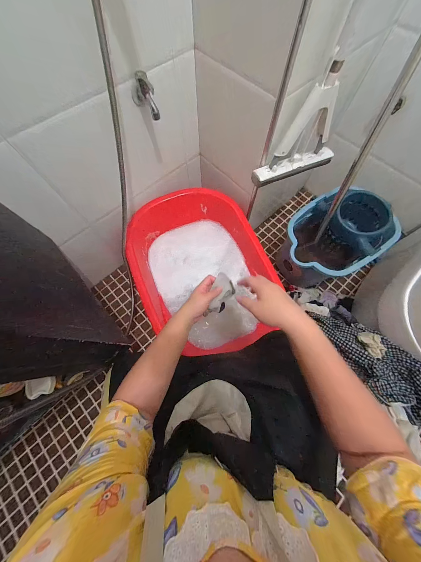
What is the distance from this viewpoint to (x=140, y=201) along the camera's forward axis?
75.4 cm

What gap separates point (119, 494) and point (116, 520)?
0.018m

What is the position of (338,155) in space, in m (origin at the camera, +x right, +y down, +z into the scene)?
(0.551, -0.537, 0.832)

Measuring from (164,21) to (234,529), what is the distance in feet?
3.127

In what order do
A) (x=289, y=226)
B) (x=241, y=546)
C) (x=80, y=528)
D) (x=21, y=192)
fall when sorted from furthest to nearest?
1. (x=289, y=226)
2. (x=21, y=192)
3. (x=241, y=546)
4. (x=80, y=528)

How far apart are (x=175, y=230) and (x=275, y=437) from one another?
2.549 ft

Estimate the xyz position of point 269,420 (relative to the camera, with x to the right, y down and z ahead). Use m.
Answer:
(0.122, 0.286, 0.397)

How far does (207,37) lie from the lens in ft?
1.662

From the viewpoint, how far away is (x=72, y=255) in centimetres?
84.4

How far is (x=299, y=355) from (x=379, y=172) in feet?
3.263

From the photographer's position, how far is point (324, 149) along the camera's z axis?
627 mm

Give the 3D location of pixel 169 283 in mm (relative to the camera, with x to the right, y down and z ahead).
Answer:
(-170, 10, 793)

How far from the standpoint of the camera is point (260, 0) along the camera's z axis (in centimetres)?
40.3

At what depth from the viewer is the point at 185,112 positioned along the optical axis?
2.110ft

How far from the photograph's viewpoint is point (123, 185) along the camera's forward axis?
0.547 metres

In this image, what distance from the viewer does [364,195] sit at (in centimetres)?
71.3

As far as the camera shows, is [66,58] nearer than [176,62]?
No

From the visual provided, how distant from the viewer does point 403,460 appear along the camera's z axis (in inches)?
9.22

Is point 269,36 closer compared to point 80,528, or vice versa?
point 80,528

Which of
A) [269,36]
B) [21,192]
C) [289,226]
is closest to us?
[269,36]

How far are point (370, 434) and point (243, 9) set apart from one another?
2.751ft

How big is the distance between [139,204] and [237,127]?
44.1 cm

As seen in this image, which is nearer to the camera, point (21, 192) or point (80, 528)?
point (80, 528)
